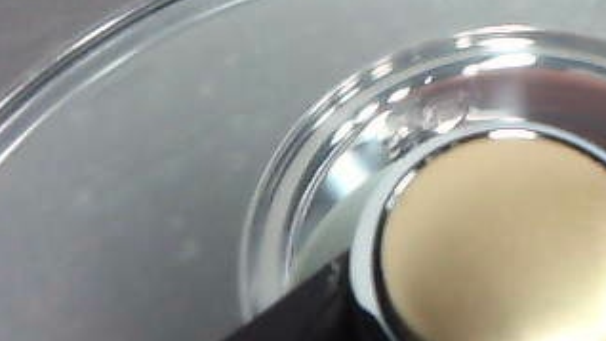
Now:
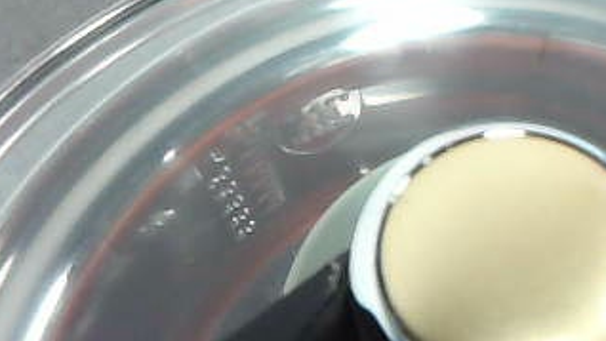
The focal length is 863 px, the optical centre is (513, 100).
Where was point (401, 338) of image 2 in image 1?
moved
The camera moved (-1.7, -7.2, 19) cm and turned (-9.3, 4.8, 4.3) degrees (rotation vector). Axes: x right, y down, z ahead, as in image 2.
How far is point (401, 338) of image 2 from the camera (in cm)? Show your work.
In image 1: it moved, so can't triangulate
Depth: about 11.2 cm
